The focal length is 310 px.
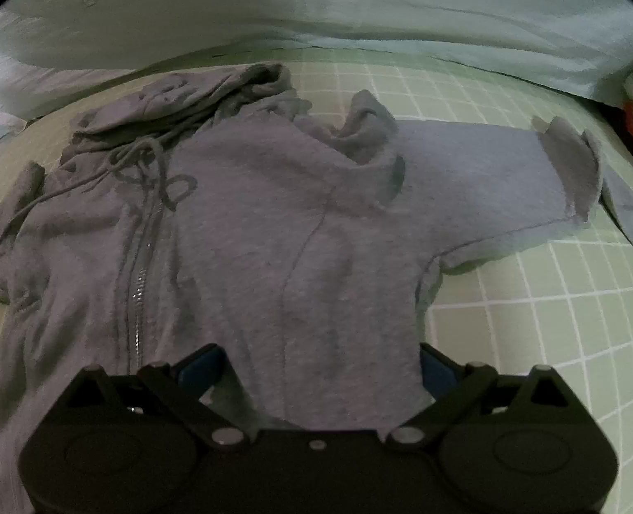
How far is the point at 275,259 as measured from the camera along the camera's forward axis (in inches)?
6.23

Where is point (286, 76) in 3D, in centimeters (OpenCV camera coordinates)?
(-2.6, -15.7, 23.3)

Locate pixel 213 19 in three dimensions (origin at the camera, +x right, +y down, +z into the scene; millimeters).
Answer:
(-121, -283, 268)

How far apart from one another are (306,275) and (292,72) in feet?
0.827

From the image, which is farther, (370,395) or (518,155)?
(518,155)

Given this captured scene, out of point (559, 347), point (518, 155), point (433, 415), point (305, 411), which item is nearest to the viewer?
point (433, 415)

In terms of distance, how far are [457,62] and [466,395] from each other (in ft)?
1.405

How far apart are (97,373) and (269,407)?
0.070 metres

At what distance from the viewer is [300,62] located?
30.4 cm

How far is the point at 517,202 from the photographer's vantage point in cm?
19.6

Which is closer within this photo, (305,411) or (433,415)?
(433,415)

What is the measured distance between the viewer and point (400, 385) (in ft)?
0.379

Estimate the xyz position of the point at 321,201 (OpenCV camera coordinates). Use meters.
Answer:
(0.003, -0.033, 0.180)

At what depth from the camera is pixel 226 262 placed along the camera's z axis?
15.8cm

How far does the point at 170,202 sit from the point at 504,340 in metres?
0.219

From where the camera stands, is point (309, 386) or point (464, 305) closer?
point (309, 386)

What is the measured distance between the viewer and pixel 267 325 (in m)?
0.140

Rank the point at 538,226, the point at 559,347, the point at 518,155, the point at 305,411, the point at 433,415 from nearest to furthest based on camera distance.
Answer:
1. the point at 433,415
2. the point at 305,411
3. the point at 559,347
4. the point at 538,226
5. the point at 518,155

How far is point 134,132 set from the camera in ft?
0.718

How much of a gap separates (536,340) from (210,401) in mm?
176

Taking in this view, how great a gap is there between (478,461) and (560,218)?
235 mm

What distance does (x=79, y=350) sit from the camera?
0.132 meters

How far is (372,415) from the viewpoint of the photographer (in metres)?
0.111
